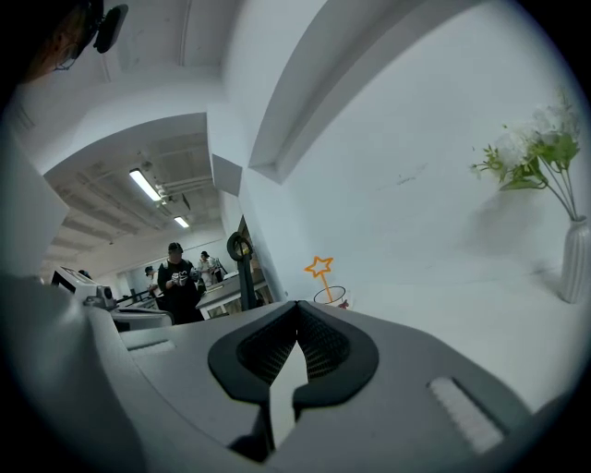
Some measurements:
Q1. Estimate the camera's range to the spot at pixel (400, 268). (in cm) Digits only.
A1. 34.5

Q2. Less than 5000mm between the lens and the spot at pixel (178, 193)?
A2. yes

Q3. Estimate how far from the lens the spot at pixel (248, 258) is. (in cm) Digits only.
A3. 67.0

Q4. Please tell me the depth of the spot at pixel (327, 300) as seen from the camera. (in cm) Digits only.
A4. 29.6

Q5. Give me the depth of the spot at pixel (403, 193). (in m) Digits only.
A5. 0.293

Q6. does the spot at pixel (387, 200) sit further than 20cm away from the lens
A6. yes

